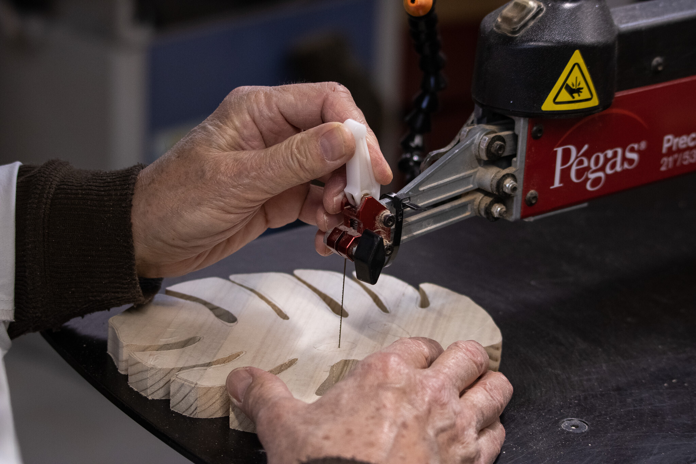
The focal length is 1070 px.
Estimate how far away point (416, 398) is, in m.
0.535
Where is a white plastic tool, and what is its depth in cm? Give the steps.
Pixel: (360, 167)
Edges: (357, 121), (359, 203)
Apparent size = sqrt((359 - 357)^2 + (203 - 121)^2) = 82 px
Physical size: about 4.4 cm
Depth = focal length * physical size / apparent size = 1070 * 4.4 / 82 = 57.4 cm
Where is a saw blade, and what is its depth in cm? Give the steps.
Pixel: (342, 302)
Edges: (339, 347), (345, 258)
Apparent size = sqrt((345 - 339)^2 + (347 - 258)^2) = 89 px
Physical size: about 5.3 cm
Depth = focal length * physical size / apparent size = 1070 * 5.3 / 89 = 63.7 cm
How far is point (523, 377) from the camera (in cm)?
61.7
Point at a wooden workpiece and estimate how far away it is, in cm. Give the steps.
Pixel: (278, 333)
Edges: (108, 353), (484, 311)
Apparent size = sqrt((484 - 108)^2 + (353 - 311)^2) = 378 px
Physical size: about 22.2 cm
Depth = focal length * physical size / apparent size = 1070 * 22.2 / 378 = 62.8 cm
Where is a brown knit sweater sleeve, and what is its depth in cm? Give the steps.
Pixel: (73, 245)
Edges: (61, 324), (83, 171)
Apparent size = sqrt((83 - 61)^2 + (324 - 171)^2) = 155 px
Physical size: about 9.1 cm
Depth = focal length * physical size / apparent size = 1070 * 9.1 / 155 = 62.8 cm
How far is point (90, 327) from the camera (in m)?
0.659
